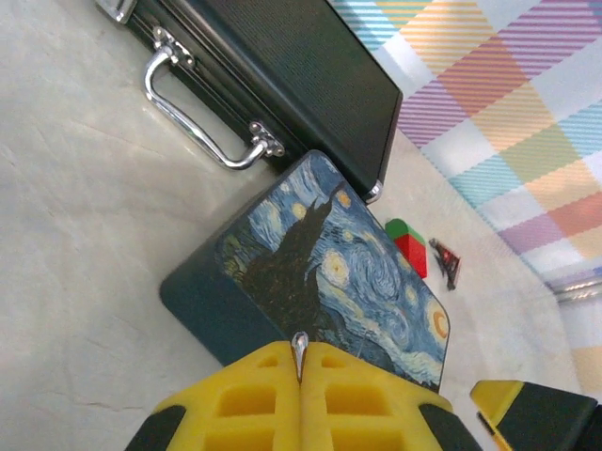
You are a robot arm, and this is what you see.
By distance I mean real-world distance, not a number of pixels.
Prompt: Tell me the distance between the spot at pixel (35, 76) and the spot at pixel (518, 100). Tell me briefly.
Response: They're about 22.7 in apart.

Prompt: Taking the spot at pixel (90, 419) as the closer one, how much farther is the spot at pixel (50, 179)? Tell me briefly.
Response: Depth difference is 1.2 in.

Prompt: How far away from the viewer does the spot at pixel (581, 181) sit? Tell me briefly.
Response: The depth is 24.0 in.

Prompt: Less than 20 in from the camera: is that where the spot at pixel (114, 188) is? Return a boolean.
Response: True

Prompt: how much farther is the spot at pixel (518, 100) compared to the spot at pixel (184, 299)
Tell me briefly.
Response: Around 12.8 in deeper.

Prompt: Depth to the spot at pixel (35, 76), please. Tell me briefly.
Response: Close to 8.7 in.

Prompt: Estimate how far the spot at pixel (90, 419) lies from the spot at pixel (581, 181) in the physical scene. Tell me briefly.
Response: approx 29.1 in

